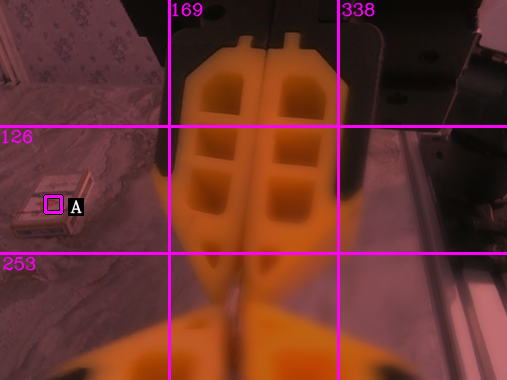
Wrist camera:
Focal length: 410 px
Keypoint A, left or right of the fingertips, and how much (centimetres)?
18.3 centimetres to the left, more or less.

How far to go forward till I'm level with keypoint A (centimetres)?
I'd say 29.8 centimetres.

